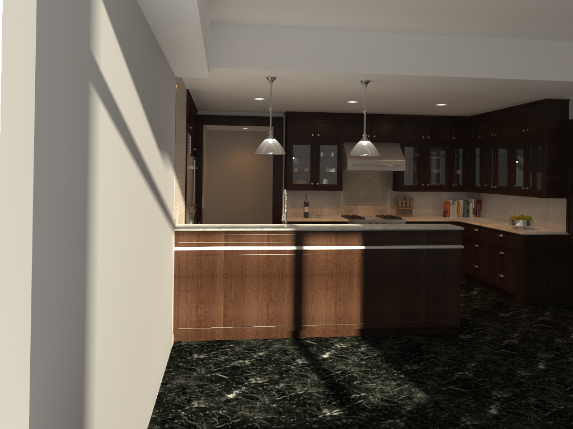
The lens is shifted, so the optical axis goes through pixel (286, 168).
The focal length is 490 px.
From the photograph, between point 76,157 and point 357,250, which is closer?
point 76,157

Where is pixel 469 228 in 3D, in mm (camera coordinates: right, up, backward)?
(2783, -926, -7502)

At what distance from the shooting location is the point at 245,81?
5273mm

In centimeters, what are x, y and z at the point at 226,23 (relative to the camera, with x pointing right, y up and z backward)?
(-56, 134, -459)

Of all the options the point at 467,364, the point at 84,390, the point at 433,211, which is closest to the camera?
the point at 84,390

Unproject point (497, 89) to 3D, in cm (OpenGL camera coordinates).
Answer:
(239, 89, -560)

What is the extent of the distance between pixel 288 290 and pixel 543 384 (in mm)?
2238

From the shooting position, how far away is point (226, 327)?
4679 mm

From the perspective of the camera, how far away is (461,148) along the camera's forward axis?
817 centimetres

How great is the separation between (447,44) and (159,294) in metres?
3.55

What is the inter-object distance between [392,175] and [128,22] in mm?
6559

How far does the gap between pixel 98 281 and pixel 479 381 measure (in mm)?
3249

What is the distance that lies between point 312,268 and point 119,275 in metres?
2.82

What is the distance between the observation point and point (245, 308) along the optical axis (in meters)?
4.71

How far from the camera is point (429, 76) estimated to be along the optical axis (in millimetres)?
4883

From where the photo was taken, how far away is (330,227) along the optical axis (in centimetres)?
481

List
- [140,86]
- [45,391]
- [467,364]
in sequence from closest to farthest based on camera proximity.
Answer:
[45,391], [140,86], [467,364]

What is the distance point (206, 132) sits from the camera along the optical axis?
1104 cm

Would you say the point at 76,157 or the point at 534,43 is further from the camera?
the point at 534,43

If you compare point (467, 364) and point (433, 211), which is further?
point (433, 211)

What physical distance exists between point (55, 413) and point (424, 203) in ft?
25.0

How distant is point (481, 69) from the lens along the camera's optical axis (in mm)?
4934

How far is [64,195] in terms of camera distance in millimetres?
1428
